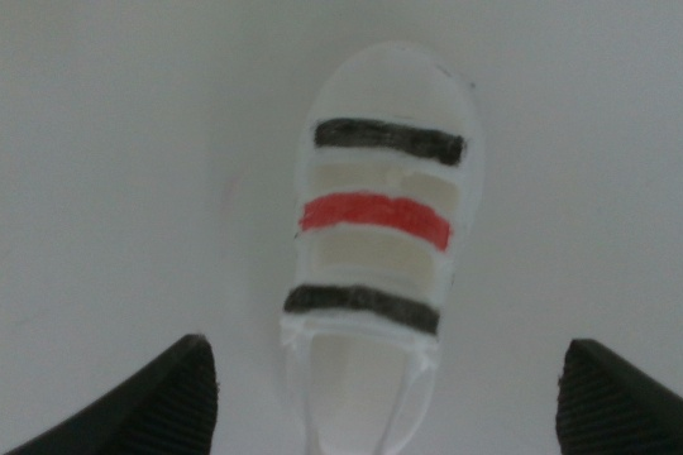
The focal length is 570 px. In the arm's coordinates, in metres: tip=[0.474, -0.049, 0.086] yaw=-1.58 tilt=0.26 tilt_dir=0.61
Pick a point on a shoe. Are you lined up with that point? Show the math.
Shoe: pixel (380, 228)
Spot straight below the gripper: (395, 341)
Error right in the image ≈ -0.005 m
Error up in the image ≈ 0.027 m
Image right, in the arm's axes = (cos(yaw), sin(yaw)) = (cos(-1.58), sin(-1.58)) = (-0.009, -1.000)
Image up, in the arm's axes = (-sin(yaw), cos(yaw)) = (1.000, -0.009)
Move = error right × image right + error up × image up = -0.005 × (-0.009, -1.000) + 0.027 × (1.000, -0.009) = (0.027, 0.005) m
New position = tip + move = (0.474, -0.049) + (0.027, 0.005) = (0.501, -0.044) m
Distance to move = √(0.027² + 0.005²) = 0.027 m
Lined up (within 0.02 m)? 0.027 ≥ 0.02, so no
